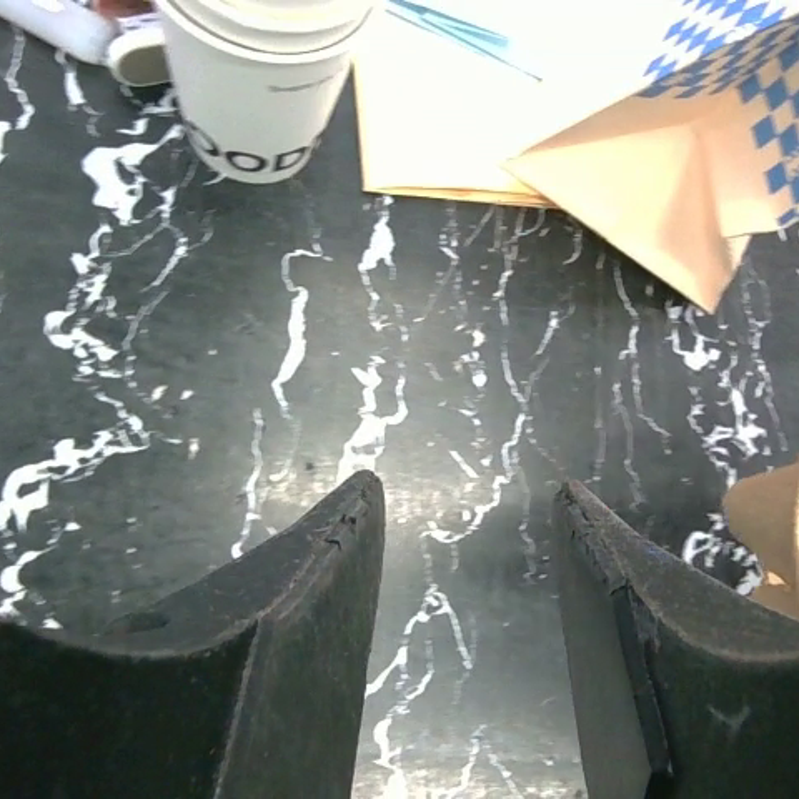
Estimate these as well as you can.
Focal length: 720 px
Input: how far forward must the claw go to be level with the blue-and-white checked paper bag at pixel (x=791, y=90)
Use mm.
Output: 227
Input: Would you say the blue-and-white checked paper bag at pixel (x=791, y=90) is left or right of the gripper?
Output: right
